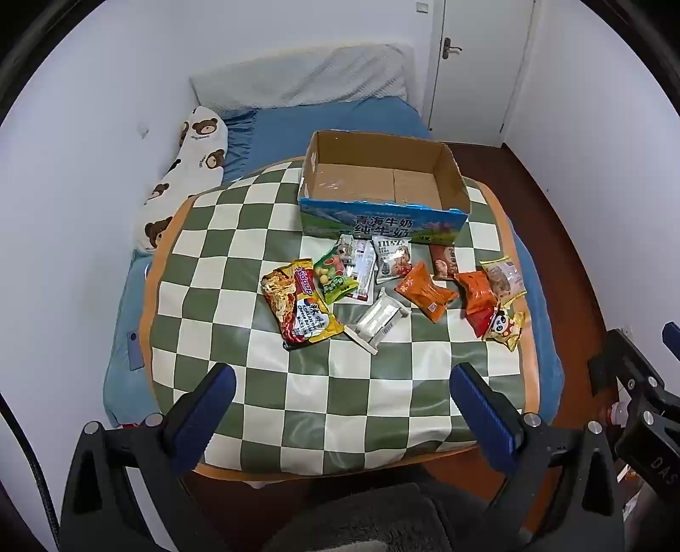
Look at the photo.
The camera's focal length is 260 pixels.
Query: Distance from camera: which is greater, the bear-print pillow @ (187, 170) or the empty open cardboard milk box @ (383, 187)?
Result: the bear-print pillow
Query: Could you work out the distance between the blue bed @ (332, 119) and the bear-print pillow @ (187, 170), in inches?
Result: 34.7 inches
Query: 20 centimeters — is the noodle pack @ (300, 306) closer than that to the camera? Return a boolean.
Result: false
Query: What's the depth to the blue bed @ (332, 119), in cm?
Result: 134.5 centimeters
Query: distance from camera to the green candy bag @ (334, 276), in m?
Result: 0.494 meters
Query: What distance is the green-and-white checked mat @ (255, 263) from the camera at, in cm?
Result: 51.0 centimeters
